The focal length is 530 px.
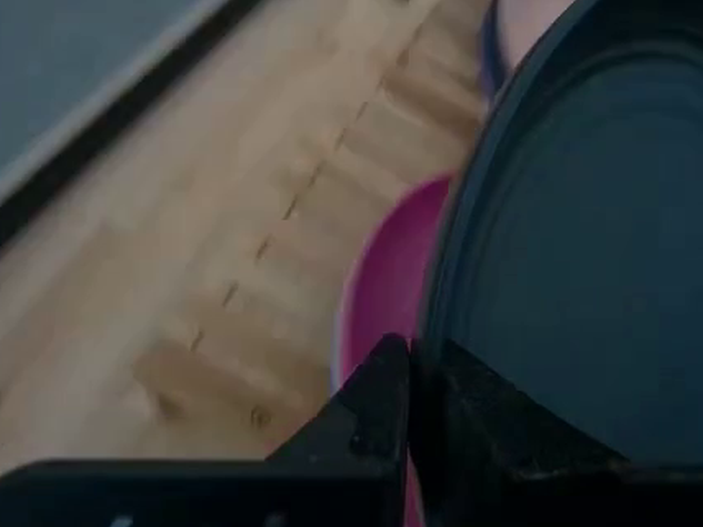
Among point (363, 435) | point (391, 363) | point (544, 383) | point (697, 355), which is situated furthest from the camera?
point (697, 355)

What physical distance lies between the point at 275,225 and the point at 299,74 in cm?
29.5

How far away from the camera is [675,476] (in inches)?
1.35

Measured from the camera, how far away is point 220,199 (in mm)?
441

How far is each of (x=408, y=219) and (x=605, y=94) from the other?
0.329 ft

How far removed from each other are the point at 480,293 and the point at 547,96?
51 mm

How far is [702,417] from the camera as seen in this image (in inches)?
6.26

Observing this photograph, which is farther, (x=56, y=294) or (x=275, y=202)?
(x=56, y=294)

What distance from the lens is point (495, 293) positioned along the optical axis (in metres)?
0.126

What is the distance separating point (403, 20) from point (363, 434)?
1.084 ft

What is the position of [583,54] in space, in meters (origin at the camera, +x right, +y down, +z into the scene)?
(0.058, -0.052, 0.130)

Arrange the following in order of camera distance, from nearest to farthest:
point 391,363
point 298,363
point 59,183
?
point 391,363, point 298,363, point 59,183

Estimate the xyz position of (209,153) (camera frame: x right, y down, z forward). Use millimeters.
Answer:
(-119, -92, 454)

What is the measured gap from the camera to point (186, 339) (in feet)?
0.761

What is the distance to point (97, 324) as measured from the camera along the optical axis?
14.85 inches

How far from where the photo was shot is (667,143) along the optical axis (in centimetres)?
14.8

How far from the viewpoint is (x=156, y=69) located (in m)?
0.467

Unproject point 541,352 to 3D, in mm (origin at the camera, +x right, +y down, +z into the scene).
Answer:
(48, 23, 133)

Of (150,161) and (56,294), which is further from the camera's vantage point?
(150,161)

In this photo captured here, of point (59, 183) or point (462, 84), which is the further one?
point (59, 183)

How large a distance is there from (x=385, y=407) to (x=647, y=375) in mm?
113

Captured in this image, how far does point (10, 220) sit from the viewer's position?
1.265ft

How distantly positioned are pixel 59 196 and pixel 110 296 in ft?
0.290
